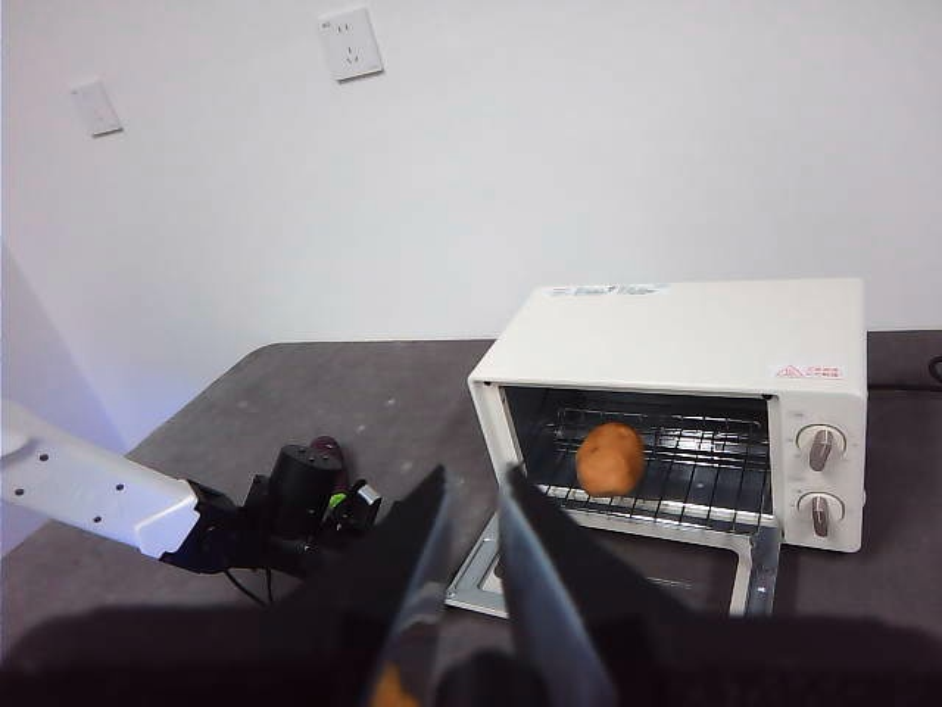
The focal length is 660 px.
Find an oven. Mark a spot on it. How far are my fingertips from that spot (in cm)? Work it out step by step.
Where the fingertips would meet: pixel (482, 479), depth: about 13.4 cm
Oven: pixel (738, 379), depth: about 57.3 cm
Ahead = object depth - fingertip depth = 57.3 - 13.4 = 43.9 cm
Right of the fingertips: about 22.0 cm
Down from the fingertips: about -0.2 cm
Straight-line distance = sqrt(ahead^2 + right^2 + down^2) = sqrt(43.9^2 + 22.0^2 + (-0.2)^2) = 49.1 cm
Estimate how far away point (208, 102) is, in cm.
111.3
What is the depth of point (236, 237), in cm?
125.4
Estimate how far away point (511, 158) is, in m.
0.988
